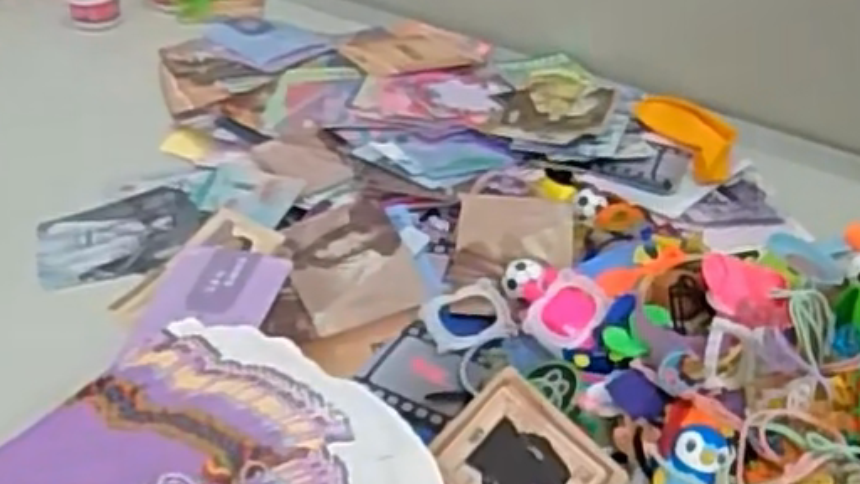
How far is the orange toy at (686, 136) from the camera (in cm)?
66.3
